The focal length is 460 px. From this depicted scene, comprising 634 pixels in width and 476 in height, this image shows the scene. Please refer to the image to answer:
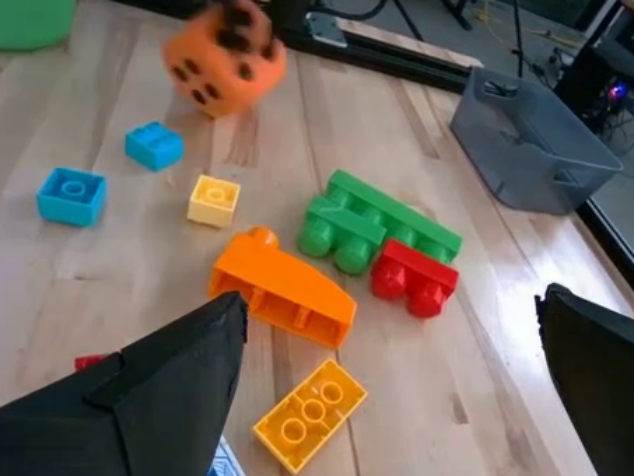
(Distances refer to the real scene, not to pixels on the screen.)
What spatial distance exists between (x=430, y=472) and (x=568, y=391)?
21.0 cm

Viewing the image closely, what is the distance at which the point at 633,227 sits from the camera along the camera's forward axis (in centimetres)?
251.5

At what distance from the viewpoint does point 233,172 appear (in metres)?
0.410

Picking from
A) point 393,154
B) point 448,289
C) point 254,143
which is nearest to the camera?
point 448,289

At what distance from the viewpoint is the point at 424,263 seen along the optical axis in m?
0.351

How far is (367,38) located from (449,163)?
0.276 m

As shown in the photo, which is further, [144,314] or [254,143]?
[254,143]

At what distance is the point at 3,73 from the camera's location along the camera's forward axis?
0.413 m

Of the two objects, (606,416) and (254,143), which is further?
(254,143)

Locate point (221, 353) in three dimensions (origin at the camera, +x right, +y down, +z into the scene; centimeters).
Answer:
(-1.8, 2.3, 9.2)

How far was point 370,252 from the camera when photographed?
0.356m

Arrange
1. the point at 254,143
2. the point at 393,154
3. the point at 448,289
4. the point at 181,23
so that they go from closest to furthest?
the point at 448,289, the point at 254,143, the point at 393,154, the point at 181,23

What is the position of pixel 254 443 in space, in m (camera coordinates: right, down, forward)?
(-0.034, 0.113, 0.255)

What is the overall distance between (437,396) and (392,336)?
52 millimetres

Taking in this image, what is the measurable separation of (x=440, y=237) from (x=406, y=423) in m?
0.158

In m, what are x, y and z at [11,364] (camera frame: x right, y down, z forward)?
(-0.158, 0.066, 0.250)

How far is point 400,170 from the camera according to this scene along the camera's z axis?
49.8 centimetres

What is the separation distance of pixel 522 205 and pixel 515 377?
24.1cm

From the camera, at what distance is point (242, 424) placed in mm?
260

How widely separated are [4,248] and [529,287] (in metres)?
0.416

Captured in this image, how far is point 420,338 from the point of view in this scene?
1.113 ft

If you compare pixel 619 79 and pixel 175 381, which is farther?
pixel 619 79

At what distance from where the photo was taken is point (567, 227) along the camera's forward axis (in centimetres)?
51.9
